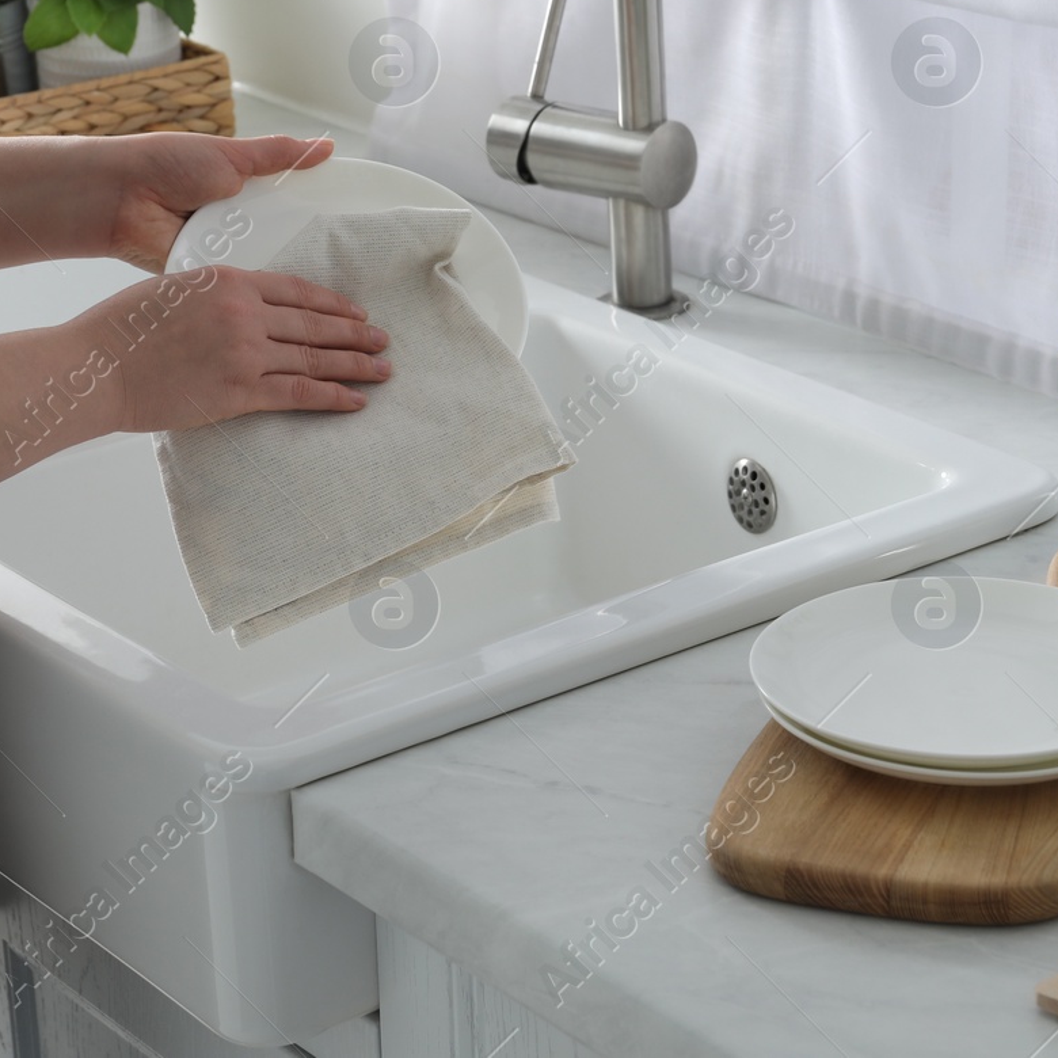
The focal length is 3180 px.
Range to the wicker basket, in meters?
About 2.64 m from the camera.

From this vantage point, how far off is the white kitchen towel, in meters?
Around 1.76 m.

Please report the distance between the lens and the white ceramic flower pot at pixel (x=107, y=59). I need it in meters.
Roughly 2.67 m from the viewpoint.

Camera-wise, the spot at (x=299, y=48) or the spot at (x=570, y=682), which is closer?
I'd say the spot at (x=570, y=682).

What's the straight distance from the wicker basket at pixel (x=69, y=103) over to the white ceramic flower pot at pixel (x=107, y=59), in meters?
The distance is about 0.06 m.

